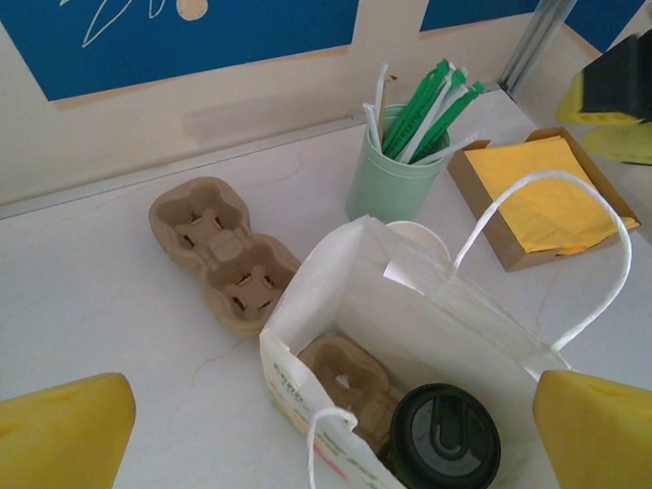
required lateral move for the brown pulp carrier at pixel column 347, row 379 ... Right
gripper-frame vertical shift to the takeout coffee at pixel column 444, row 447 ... 8 in down
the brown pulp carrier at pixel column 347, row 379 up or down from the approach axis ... Down
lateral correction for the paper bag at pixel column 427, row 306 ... Right
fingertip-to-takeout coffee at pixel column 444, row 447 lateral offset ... 4 in right
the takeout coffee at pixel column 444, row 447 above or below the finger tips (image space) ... Below
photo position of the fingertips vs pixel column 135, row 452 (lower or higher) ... Higher
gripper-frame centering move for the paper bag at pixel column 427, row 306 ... 3 in right; 4 in down
